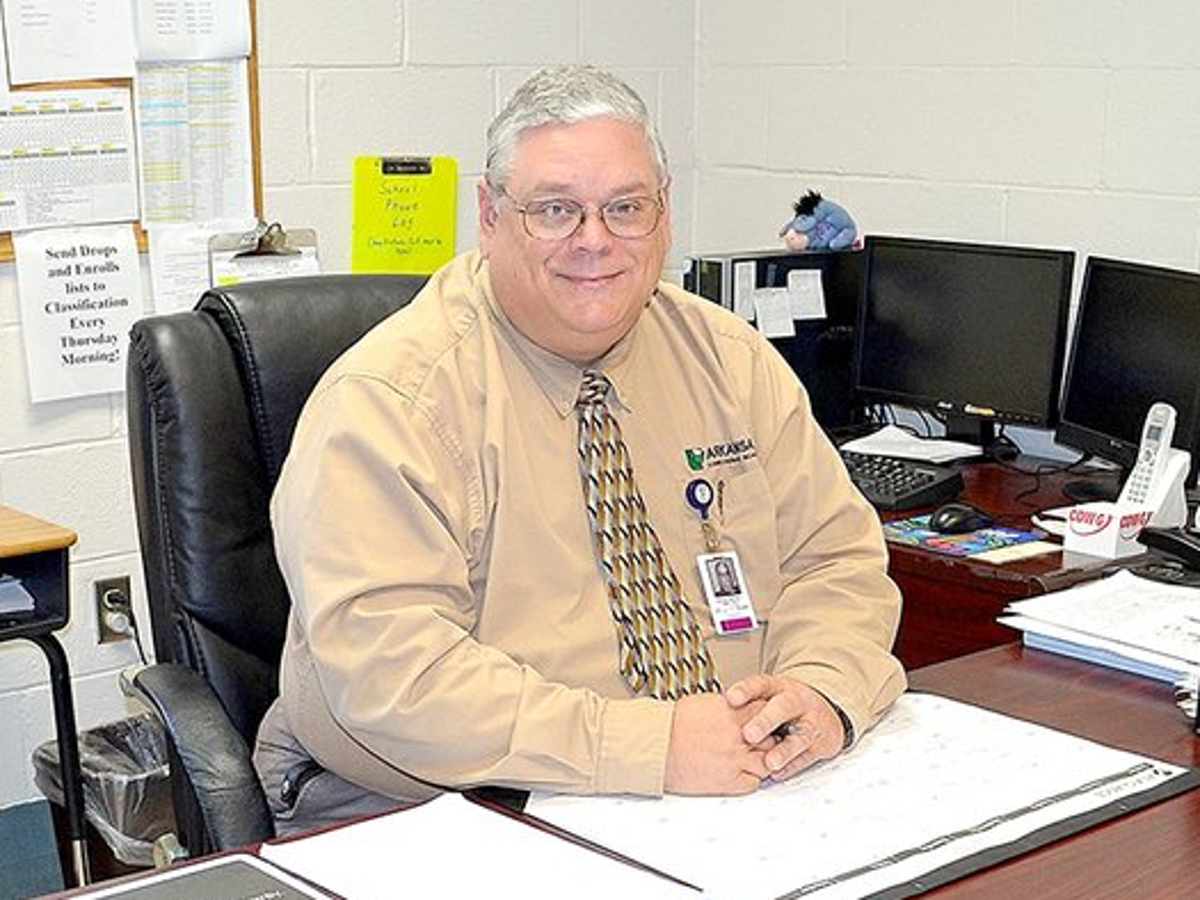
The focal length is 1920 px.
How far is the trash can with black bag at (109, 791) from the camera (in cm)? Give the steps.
Opposite edges: (120, 717), (148, 868)
True size ≈ 23.7 cm
Size in the image = √((148 - 120)² + (868 - 717)²) = 154 px
Depth = focal length × true size / size in the image = 1920 × 23.7 / 154 = 295.5 cm
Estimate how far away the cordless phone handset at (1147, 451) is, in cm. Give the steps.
Opposite edges: (1168, 404), (1133, 507)
True size ≈ 16.3 cm
Size in the image = √((1168 - 1133)² + (507 - 404)²) = 109 px
Depth = focal length × true size / size in the image = 1920 × 16.3 / 109 = 287.1 cm
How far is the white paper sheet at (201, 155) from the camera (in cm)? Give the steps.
Opposite edges: (194, 64), (194, 224)
True size ≈ 27.6 cm
Size in the image = 224 - 64 = 160 px
Depth = focal length × true size / size in the image = 1920 × 27.6 / 160 = 331.2 cm
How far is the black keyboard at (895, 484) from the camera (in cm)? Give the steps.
Opposite edges: (846, 468), (964, 484)
True size ≈ 19.8 cm
Size in the image = √((964 - 846)² + (484 - 468)²) = 119 px
Depth = focal length × true size / size in the image = 1920 × 19.8 / 119 = 319.5 cm
